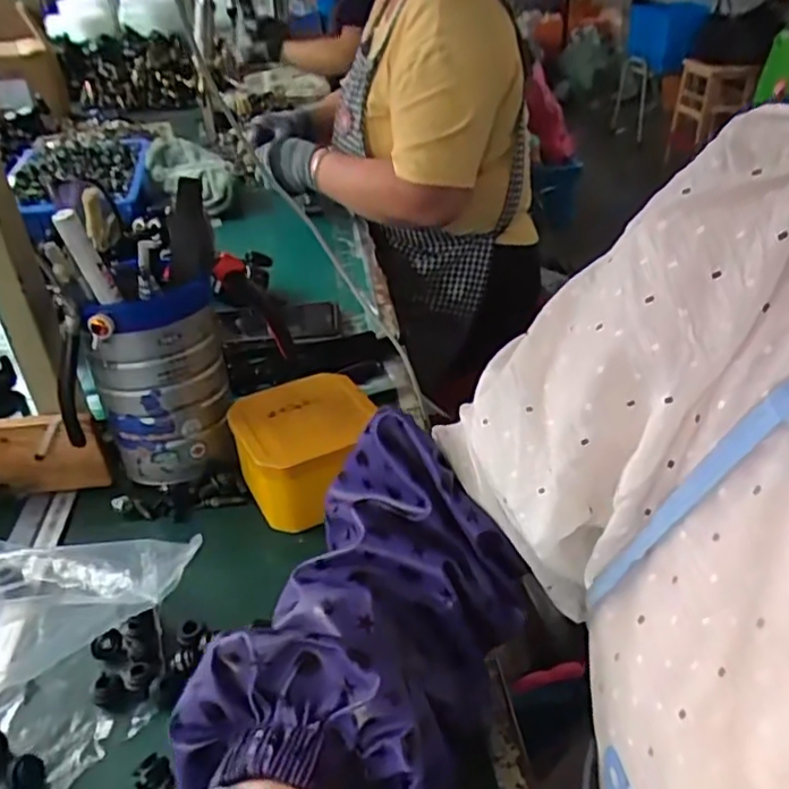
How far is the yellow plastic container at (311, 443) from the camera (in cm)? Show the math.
Opposite edges: (304, 377), (303, 531)
Physical size ≈ 11.6 cm
Size in pixels = √((304 - 303)² + (531 - 377)²) = 154 px
Focal length ≈ 700 px
Distance from the camera = focal length × physical size / size in pixels = 700 × 11.6 / 154 = 52.7 cm
